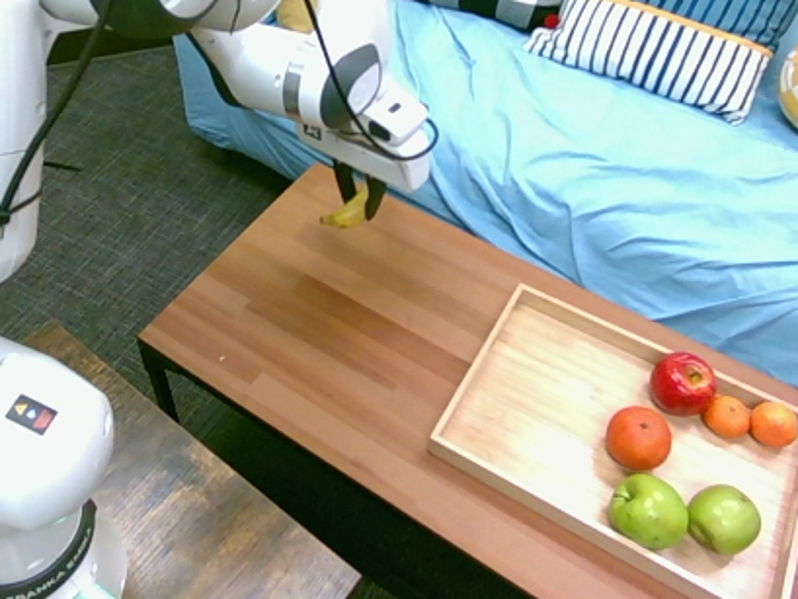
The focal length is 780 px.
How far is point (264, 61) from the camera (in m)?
0.83
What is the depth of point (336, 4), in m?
0.83
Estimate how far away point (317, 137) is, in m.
1.04
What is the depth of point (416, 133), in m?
0.94
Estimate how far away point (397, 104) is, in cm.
92.8
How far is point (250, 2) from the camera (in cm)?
61.3
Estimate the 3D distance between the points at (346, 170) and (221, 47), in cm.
31.4
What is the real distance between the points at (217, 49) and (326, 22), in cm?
12.5
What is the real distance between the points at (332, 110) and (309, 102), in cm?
2.7
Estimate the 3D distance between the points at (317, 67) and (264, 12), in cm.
18.4
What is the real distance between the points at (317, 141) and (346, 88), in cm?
24.2
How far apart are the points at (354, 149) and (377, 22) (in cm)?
19.2
